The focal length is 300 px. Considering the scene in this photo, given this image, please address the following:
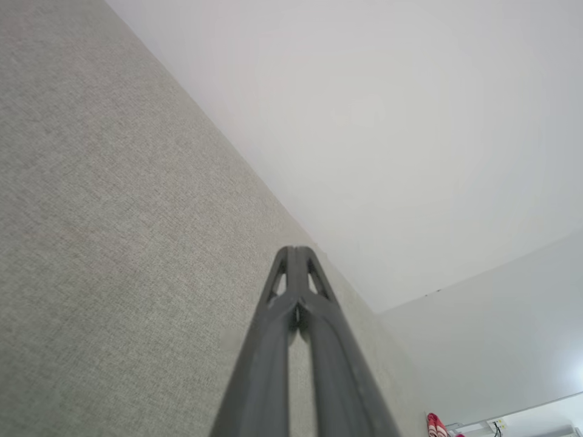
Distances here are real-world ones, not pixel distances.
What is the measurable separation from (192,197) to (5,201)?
13.5 cm

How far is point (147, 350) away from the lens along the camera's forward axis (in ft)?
0.578

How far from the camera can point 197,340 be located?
0.204 m

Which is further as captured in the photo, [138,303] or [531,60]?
[531,60]

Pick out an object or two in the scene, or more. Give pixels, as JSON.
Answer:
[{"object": "garment", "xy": [435, 425]}]

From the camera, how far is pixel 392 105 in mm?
528

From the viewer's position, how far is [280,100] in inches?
21.00

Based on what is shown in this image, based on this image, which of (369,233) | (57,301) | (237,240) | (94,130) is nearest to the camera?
(57,301)

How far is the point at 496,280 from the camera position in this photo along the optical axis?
76.3 cm

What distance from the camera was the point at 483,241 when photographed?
0.694 m

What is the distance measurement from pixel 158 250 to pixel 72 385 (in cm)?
9.2

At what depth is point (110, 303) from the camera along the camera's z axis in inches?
6.76

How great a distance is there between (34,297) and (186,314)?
0.086 meters

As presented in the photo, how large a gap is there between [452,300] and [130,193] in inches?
33.29

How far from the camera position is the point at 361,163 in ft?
1.958

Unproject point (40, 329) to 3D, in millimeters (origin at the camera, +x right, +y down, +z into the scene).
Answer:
(-120, 53, 142)

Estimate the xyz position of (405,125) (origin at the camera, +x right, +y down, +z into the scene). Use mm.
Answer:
(212, -173, 548)

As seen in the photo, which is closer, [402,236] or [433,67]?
[433,67]
